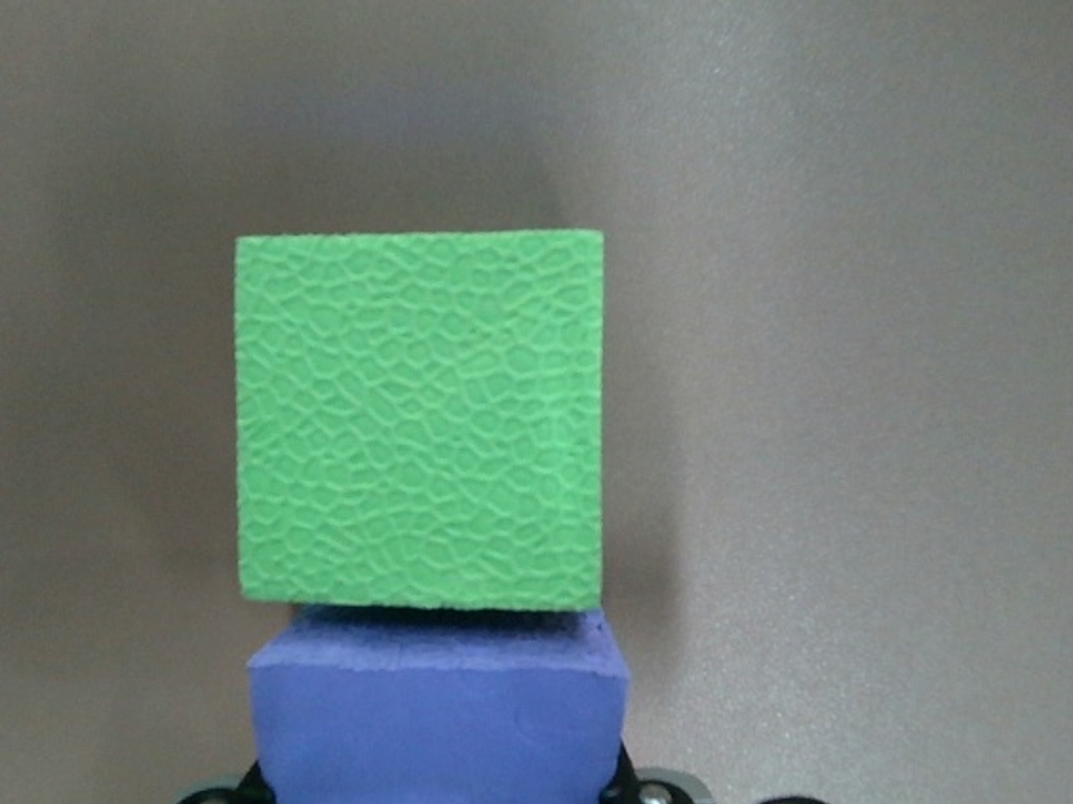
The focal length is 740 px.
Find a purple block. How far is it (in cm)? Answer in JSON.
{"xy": [440, 746], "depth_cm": 11.2}
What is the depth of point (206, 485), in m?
0.18
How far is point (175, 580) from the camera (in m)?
0.18
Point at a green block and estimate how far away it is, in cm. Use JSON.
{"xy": [423, 369], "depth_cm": 11.9}
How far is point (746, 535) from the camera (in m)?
0.17
